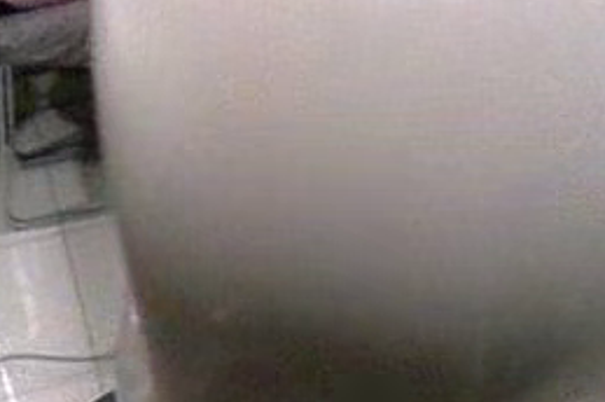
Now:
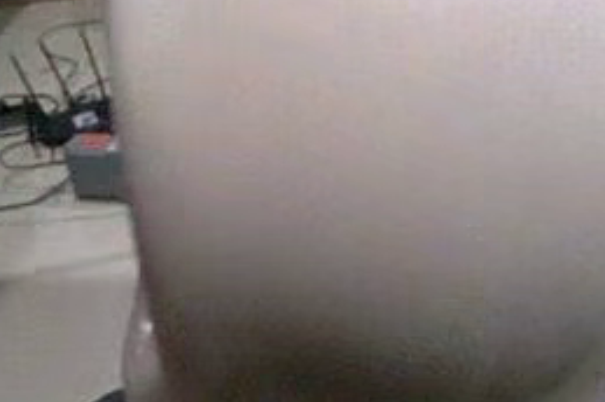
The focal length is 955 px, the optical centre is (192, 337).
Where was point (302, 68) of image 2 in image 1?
moved
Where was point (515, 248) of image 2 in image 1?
moved
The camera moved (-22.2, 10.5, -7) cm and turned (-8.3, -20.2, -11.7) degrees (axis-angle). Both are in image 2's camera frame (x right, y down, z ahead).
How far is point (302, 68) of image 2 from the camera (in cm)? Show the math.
Match in image 1: it moved, so can't triangulate
Depth: about 5.6 cm
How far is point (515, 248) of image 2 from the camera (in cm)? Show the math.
Match in image 1: it moved, so can't triangulate
Depth: about 5.7 cm
